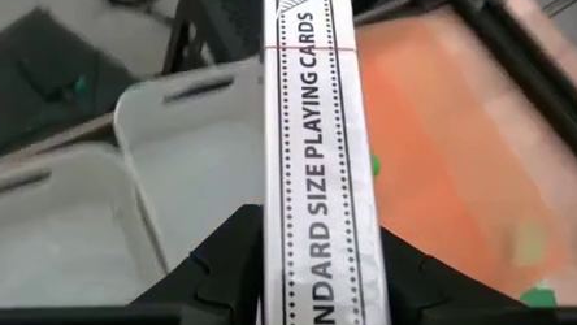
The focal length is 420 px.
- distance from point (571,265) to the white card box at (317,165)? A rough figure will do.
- 0.50 metres or so.
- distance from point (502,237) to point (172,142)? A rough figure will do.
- 0.33 metres or so.
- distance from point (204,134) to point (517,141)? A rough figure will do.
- 0.37 metres or so.
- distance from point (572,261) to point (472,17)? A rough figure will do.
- 0.31 metres or so.
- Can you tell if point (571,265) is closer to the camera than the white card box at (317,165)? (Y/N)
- N
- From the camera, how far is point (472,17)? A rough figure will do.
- 0.55 metres or so.
